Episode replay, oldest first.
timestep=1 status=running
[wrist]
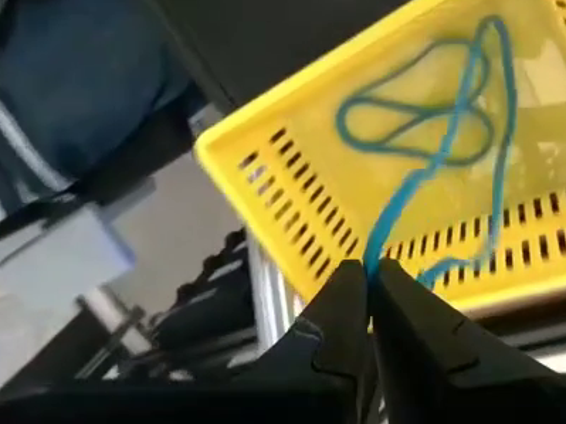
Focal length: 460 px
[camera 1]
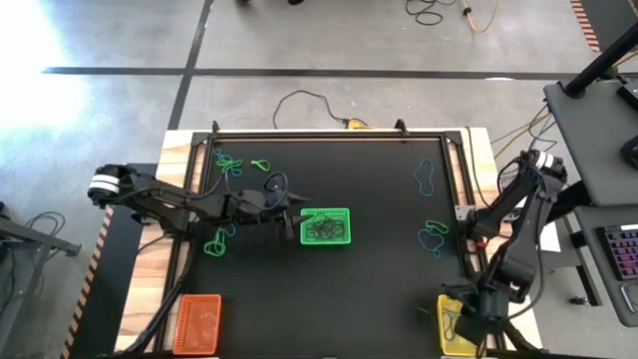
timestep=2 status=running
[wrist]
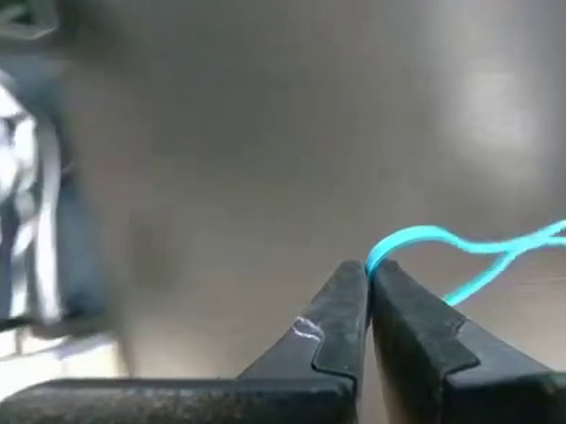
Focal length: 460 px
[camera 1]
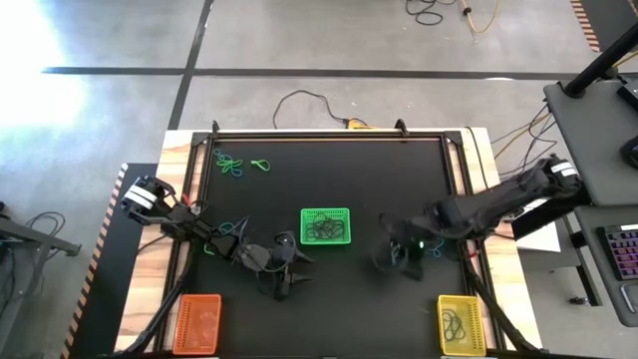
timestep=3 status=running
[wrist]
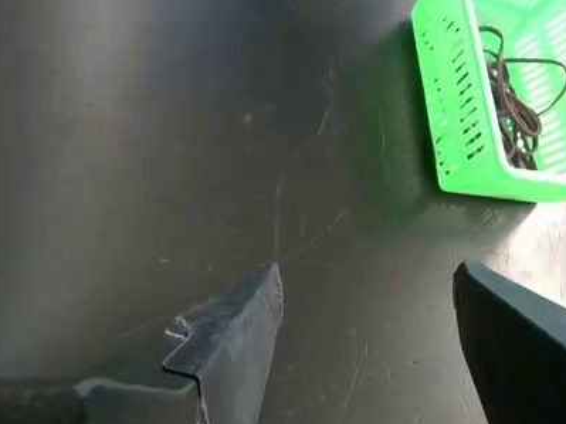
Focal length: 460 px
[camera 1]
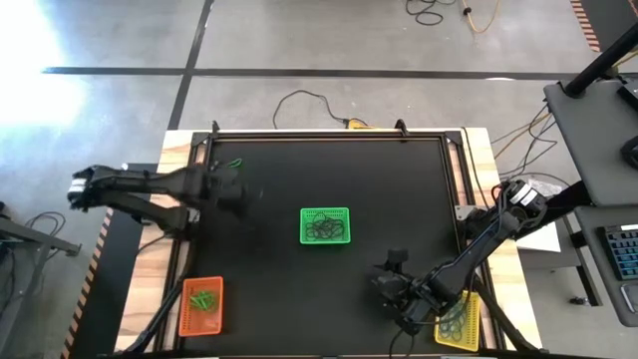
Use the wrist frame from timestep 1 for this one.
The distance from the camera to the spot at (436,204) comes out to 231 mm.
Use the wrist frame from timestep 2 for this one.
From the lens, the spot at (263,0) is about 236 mm away.
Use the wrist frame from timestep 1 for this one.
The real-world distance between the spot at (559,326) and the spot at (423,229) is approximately 87 mm.
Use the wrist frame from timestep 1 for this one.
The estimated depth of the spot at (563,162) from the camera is 193 mm.
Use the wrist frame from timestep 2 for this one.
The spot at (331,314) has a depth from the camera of 75 mm.
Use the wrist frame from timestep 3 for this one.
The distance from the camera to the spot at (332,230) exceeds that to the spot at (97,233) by 38 mm.
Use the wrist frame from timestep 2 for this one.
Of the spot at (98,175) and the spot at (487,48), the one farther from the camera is the spot at (98,175).
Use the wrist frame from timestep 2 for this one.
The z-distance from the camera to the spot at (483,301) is 196 mm.
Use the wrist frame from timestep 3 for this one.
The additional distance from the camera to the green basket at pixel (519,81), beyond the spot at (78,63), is 98 mm.
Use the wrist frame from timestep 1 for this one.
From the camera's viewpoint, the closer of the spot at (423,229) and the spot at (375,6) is the spot at (375,6).
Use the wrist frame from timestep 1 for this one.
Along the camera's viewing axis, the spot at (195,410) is 34 mm out.
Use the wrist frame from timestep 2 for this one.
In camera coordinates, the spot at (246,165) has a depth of 258 mm.
